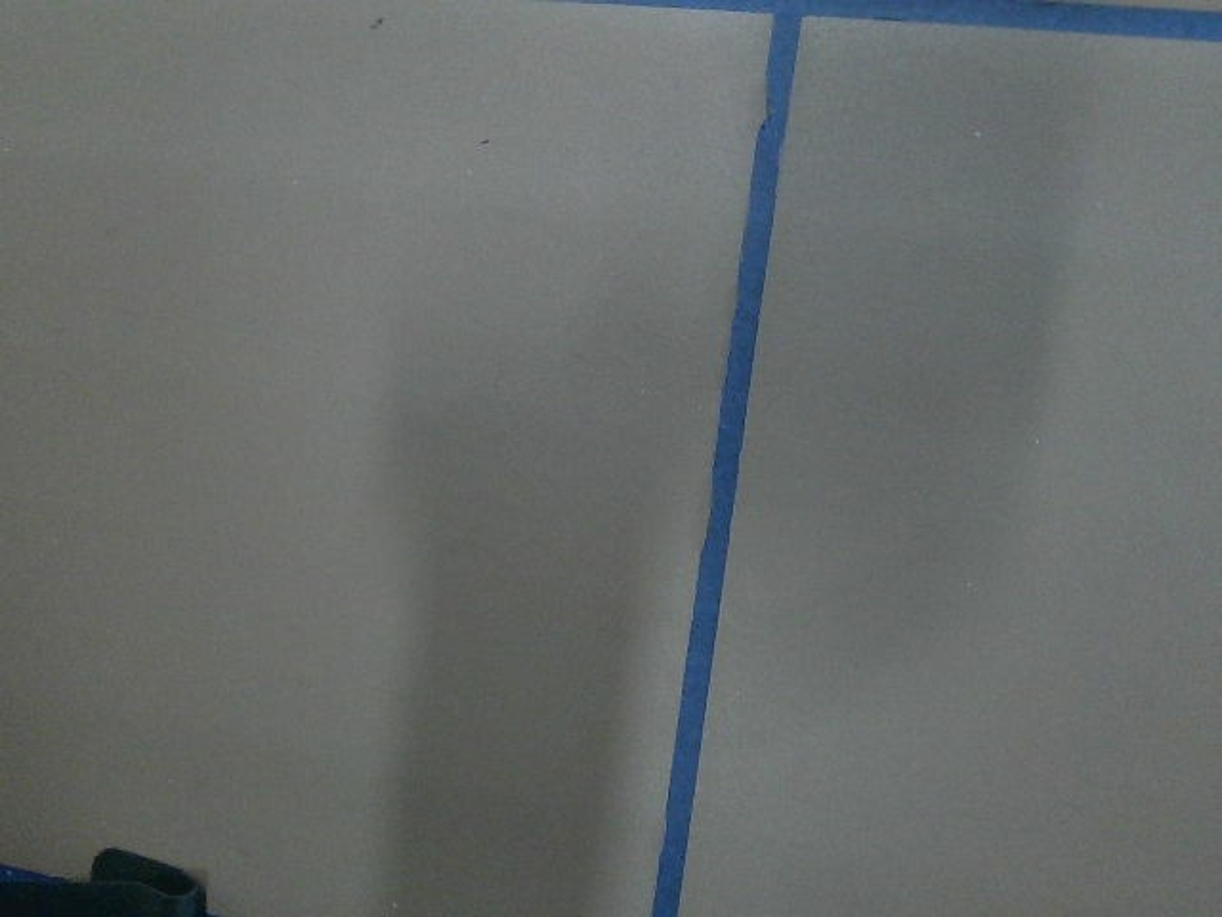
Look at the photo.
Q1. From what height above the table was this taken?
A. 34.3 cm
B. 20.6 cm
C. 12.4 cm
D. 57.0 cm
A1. A

